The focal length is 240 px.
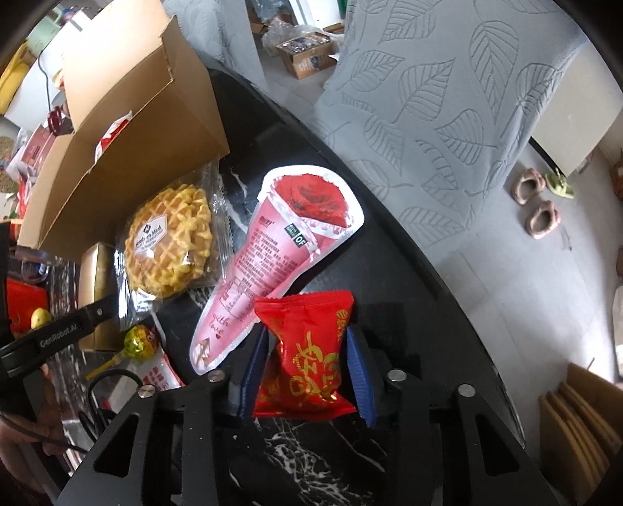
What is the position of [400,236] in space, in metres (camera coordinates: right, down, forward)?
(0.056, -0.018, 0.135)

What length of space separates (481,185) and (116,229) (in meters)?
0.494

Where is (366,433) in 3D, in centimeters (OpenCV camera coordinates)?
(3.4, 9.5, 11.0)

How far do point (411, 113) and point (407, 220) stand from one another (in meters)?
0.195

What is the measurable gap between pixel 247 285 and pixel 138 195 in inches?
5.35

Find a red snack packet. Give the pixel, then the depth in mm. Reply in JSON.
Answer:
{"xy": [308, 350], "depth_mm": 107}

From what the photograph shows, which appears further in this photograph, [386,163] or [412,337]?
[386,163]

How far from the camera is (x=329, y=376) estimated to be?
10.3cm

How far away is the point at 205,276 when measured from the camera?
0.499ft

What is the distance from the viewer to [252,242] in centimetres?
14.3

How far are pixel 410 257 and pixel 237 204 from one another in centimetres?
12.3

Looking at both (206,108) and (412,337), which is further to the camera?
(206,108)

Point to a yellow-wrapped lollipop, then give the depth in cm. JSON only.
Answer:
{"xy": [139, 343], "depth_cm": 13.7}

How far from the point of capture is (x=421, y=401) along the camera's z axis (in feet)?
0.200

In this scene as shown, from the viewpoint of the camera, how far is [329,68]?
117.8 centimetres

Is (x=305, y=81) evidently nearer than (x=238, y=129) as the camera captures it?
No

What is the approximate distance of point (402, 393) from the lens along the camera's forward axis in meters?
0.066

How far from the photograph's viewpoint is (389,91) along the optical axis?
0.326 metres

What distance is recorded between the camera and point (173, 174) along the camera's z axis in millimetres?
168
